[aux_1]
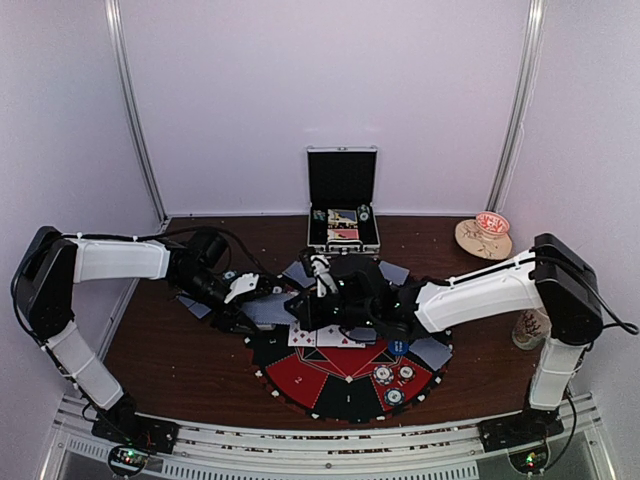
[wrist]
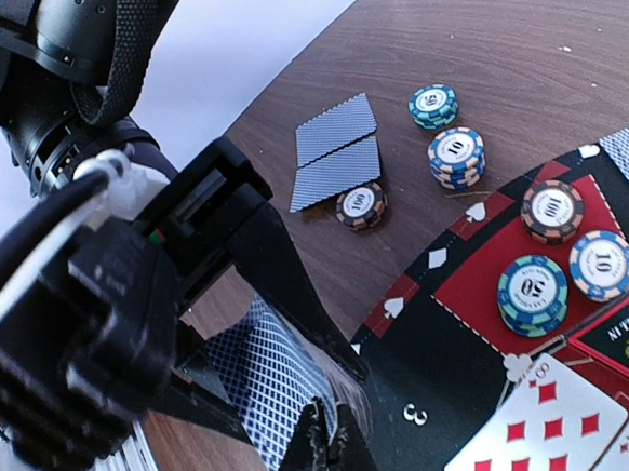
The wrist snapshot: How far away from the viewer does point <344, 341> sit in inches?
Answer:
5.3 inches from the camera.
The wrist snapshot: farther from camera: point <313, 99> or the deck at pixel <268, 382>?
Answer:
Point <313, 99> is further.
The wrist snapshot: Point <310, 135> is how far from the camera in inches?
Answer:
Looks like 14.6 inches.
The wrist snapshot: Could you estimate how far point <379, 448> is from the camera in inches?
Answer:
Looks like 7.4 inches.
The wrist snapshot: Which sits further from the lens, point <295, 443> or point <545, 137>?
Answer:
point <545, 137>
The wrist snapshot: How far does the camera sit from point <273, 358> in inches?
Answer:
Maybe 5.1 inches.
